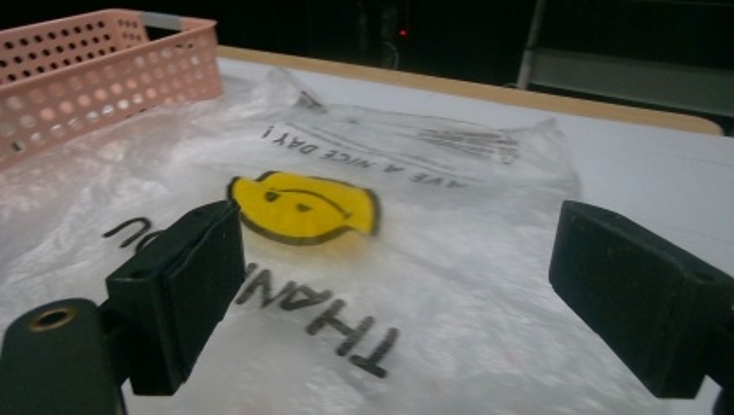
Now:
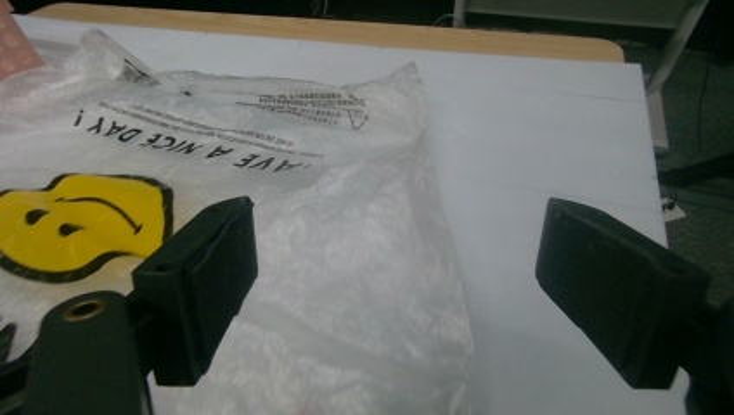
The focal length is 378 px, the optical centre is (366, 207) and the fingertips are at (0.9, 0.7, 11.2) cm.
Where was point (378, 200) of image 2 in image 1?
[533, 218]
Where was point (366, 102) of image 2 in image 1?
[520, 144]
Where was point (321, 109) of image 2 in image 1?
[476, 146]
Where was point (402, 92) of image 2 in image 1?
[548, 140]
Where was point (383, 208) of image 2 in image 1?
[538, 224]
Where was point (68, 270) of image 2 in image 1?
[305, 237]
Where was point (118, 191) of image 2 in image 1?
[324, 187]
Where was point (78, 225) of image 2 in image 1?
[309, 206]
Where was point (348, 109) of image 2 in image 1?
[503, 148]
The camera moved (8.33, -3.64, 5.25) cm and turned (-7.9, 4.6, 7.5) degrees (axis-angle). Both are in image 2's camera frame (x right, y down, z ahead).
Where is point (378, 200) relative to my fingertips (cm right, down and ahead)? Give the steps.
Same point in image 1: (533, 218)
Lens distortion: small
With the camera's turn undone = (533, 218) rotated by (7.9, -4.6, -7.5) degrees = (496, 147)
Shift in x = 496 - 378 = 118 px
Pixels from centre = 496 - 366 = 130 px
Depth = (focal length * move right - pixels from centre * move ahead) / shift = (378 * 8.33 - 130 * 5.25) / 118 = (3148.74 - 682.5) / 118 = 2466.24 / 118 = 20.9 cm
Right of the camera = (x - centre x) * depth / focal length = (378 - 366) * 20.9 / 378 = 0.7 cm
Down from the camera = (y - centre y) * depth / focal length = (200 - 207) * 20.9 / 378 = -0.4 cm
Offset = (right, down, depth) - fingertips = (0.7, -0.4, 20.9) - (0.9, 0.7, 11.2) = (-0.2, -1.1, 9.7) cm
Between the fingers? no
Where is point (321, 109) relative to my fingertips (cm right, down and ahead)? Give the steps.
Same point in image 1: (476, 146)
Lens distortion: small
With the camera's turn undone = (476, 146) rotated by (7.9, -4.6, -7.5) degrees = (435, 81)
Shift in x = 435 - 321 = 114 px
Pixels from centre = 435 - 366 = 69 px
Depth = (focal length * move right - pixels from centre * move ahead) / shift = (378 * 8.33 - 69 * 5.25) / 114 = (3148.74 - 362.25) / 114 = 2786.49 / 114 = 24.4 cm
Right of the camera = (x - centre x) * depth / focal length = (321 - 366) * 24.4 / 378 = -2.9 cm
Down from the camera = (y - centre y) * depth / focal length = (109 - 207) * 24.4 / 378 = -6.3 cm
Offset = (right, down, depth) - fingertips = (-2.9, -6.3, 24.4) - (0.9, 0.7, 11.2) = (-3.8, -7.0, 13.2) cm
Between the fingers? no
